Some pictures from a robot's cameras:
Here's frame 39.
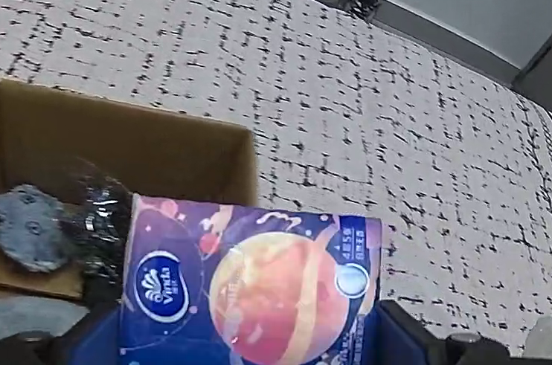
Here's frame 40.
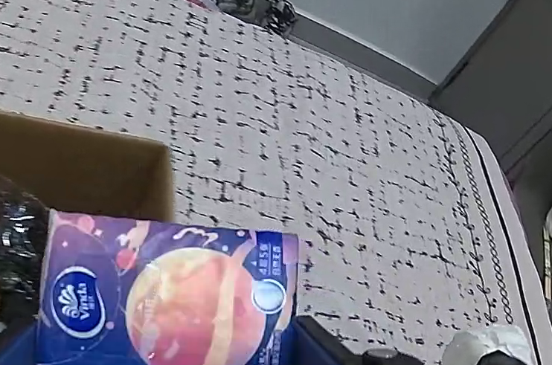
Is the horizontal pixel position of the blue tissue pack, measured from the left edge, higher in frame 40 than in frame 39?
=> no
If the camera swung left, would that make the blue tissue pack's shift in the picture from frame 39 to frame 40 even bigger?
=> no
